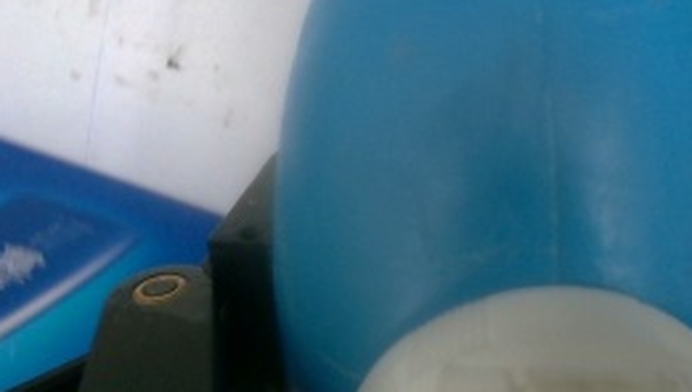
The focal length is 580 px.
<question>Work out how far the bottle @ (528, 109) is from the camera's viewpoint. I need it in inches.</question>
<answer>I'd estimate 2.5 in.</answer>
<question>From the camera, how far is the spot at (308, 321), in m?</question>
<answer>About 0.075 m from the camera.</answer>
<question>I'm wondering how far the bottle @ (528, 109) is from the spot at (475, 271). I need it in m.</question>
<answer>About 0.020 m apart.</answer>
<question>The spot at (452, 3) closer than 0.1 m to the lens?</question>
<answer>yep</answer>
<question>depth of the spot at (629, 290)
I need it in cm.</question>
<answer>Its depth is about 6.1 cm.</answer>
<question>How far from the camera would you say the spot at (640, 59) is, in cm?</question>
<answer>About 6.4 cm from the camera.</answer>
